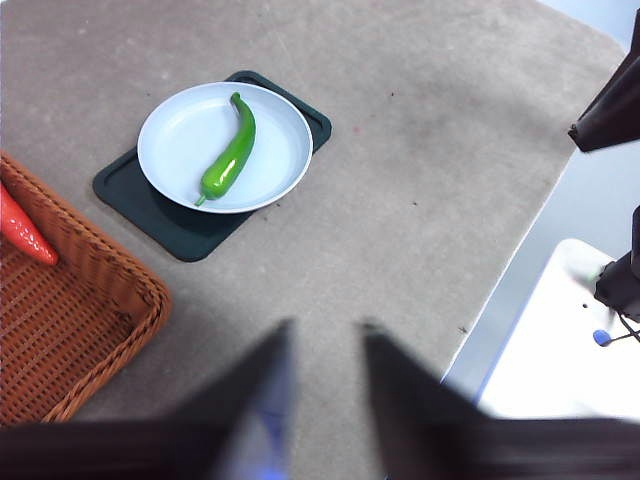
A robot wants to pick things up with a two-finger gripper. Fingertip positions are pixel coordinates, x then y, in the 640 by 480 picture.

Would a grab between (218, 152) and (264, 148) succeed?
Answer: Yes

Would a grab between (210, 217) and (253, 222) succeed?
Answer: No

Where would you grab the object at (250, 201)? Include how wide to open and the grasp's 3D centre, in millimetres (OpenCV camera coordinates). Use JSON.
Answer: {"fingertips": [[221, 147], [257, 171]], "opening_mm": 57, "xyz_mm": [-108, -99, 553]}

